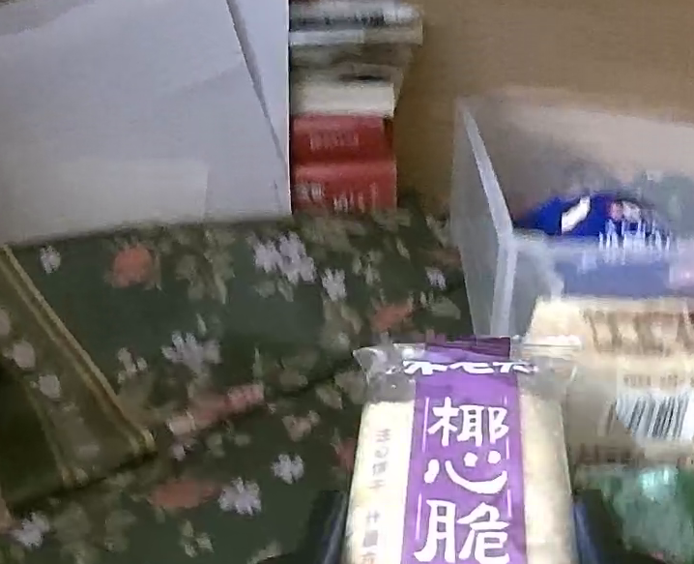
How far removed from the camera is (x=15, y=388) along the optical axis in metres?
0.24

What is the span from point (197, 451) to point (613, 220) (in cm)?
19.0

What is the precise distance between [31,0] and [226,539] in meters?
0.28

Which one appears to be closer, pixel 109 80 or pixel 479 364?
pixel 479 364

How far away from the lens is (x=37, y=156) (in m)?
0.27

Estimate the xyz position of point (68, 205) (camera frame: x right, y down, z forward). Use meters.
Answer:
(-0.146, -0.042, 0.284)

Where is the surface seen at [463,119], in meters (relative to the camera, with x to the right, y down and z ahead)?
(0.056, -0.083, 0.289)

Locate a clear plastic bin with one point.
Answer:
(666,235)

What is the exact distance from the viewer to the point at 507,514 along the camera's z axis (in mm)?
98

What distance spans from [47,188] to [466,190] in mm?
212

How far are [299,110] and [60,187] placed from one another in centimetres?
13.4

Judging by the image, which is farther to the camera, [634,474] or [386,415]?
[634,474]

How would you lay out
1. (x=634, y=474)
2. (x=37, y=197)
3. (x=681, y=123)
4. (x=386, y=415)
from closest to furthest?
(x=386, y=415) < (x=634, y=474) < (x=37, y=197) < (x=681, y=123)

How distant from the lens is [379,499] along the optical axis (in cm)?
10.5

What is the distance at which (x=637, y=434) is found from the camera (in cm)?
17.1

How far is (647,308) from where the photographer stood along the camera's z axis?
7.29 inches

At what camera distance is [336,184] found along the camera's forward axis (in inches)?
13.31

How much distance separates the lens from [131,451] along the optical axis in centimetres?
20.0
